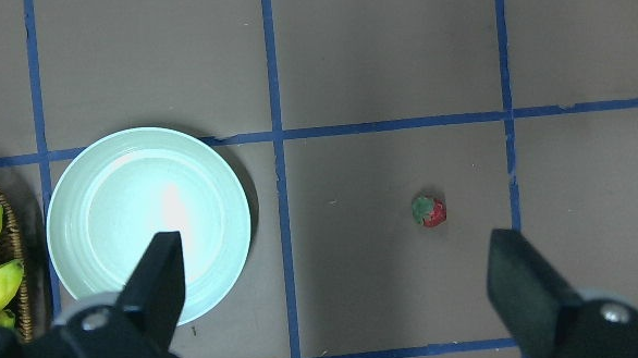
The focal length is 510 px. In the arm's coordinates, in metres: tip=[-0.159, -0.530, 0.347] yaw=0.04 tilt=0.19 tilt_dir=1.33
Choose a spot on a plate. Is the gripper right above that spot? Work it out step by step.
Plate: pixel (140, 183)
Spot straight below the gripper: (299, 150)
Offset right in the picture: about -0.158 m
Offset up in the picture: about -0.030 m
Picture right, in the arm's axes = (cos(yaw), sin(yaw)) = (cos(0.04), sin(0.04)) = (0.999, 0.040)
Picture up, in the arm's axes = (-sin(yaw), cos(yaw)) = (-0.040, 0.999)
Move = offset right * picture right + offset up * picture up = -0.158 * (0.999, 0.040) + (-0.030) * (-0.040, 0.999) = (-0.157, -0.036) m
Goal = tip + move = (-0.159, -0.530) + (-0.157, -0.036) = (-0.316, -0.566) m
Distance to move = sqrt((-0.157)^2 + (-0.036)^2) = 0.161 m
Lined up (within 0.02 m)? 0.161 >= 0.02, so no
